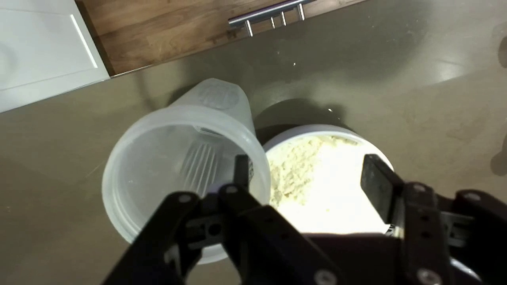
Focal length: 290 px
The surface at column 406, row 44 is 0.000 m above the counter.
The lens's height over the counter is 0.322 m.
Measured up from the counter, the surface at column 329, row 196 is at 0.066 m.
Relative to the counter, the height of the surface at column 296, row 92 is 0.000 m.
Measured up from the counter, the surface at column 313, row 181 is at 0.066 m.
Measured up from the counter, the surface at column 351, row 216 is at 0.066 m.
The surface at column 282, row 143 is 0.066 m above the counter.
